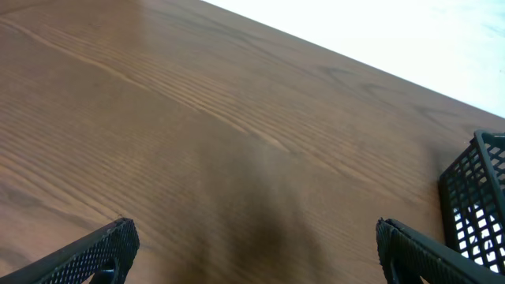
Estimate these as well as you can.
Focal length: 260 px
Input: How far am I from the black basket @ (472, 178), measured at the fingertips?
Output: Right now, the black basket @ (472, 178) is 0.338 m from the gripper tips.
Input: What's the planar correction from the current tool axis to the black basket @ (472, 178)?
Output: To line the gripper up with the black basket @ (472, 178) in its own frame, it should move 0.264 m to the right and 0.102 m down.
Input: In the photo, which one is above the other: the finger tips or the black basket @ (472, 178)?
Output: In the photo, the black basket @ (472, 178) is above the finger tips.
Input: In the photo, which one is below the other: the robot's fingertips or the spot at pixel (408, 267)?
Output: The spot at pixel (408, 267) appears below the robot's fingertips in the photo.
